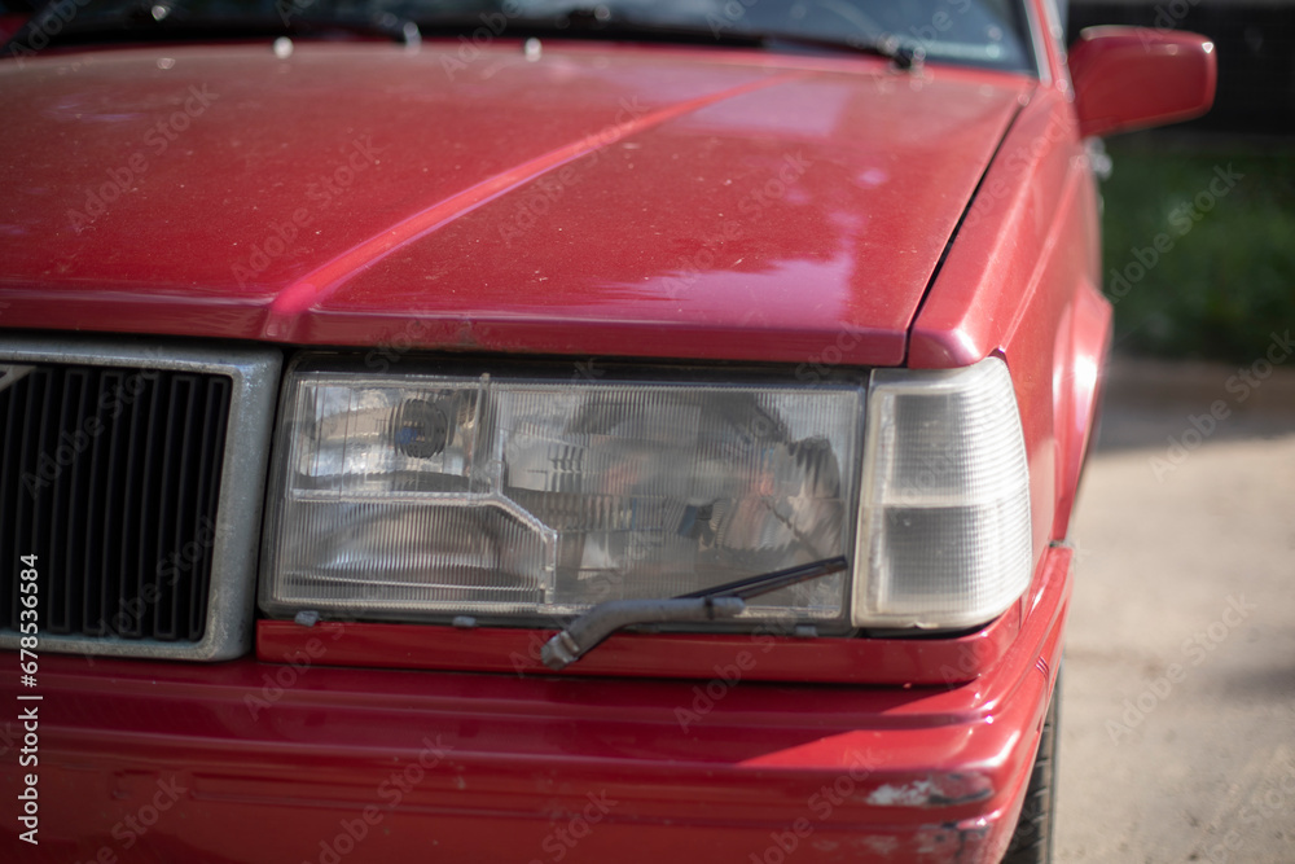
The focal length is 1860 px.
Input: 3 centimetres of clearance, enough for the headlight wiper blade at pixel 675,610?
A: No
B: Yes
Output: B
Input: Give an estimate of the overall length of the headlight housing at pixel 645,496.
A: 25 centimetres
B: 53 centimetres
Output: B
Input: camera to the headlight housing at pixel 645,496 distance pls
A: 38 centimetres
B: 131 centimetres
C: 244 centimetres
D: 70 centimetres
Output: B
